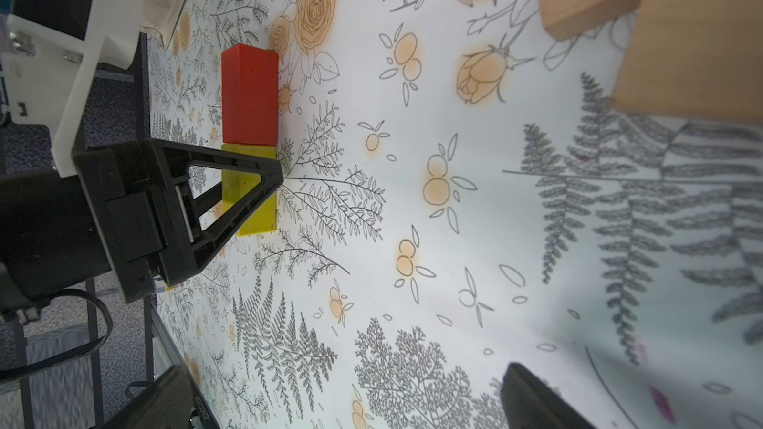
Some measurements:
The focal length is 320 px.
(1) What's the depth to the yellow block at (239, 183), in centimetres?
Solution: approx. 20.6 cm
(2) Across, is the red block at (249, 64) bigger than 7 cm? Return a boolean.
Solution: false
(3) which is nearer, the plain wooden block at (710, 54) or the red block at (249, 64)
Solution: the plain wooden block
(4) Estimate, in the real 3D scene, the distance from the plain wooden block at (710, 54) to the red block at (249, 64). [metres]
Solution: approx. 0.206 m
